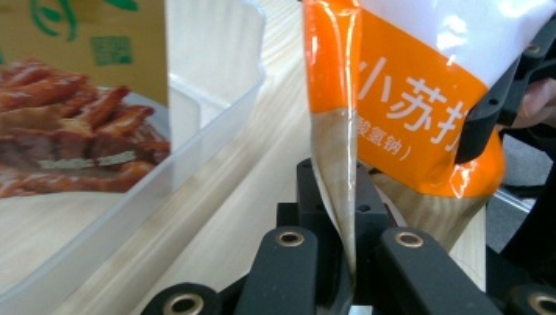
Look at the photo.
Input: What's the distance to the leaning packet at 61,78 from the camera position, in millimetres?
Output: Depth: 146 mm.
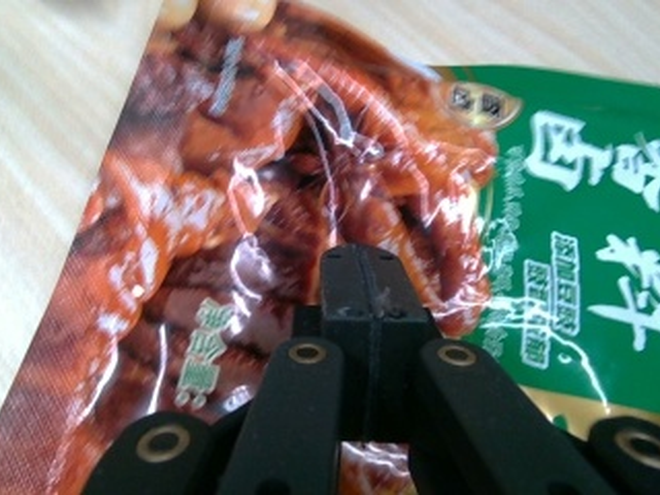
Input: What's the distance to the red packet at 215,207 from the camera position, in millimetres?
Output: Depth: 95 mm.
